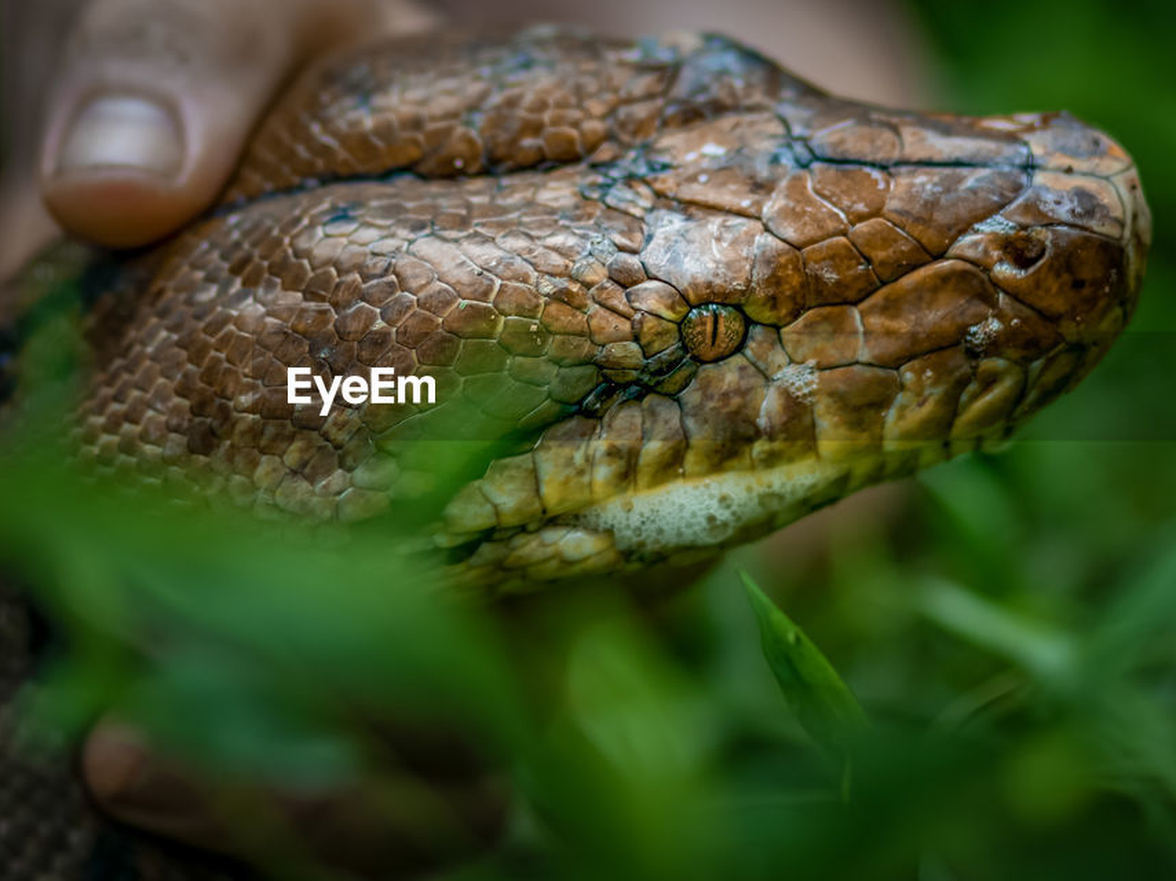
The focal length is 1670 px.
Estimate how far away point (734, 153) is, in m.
0.213
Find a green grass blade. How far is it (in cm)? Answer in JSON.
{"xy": [804, 673], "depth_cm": 17.7}
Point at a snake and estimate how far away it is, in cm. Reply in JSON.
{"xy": [533, 324], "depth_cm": 19.9}
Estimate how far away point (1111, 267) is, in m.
0.201
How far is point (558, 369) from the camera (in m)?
0.200
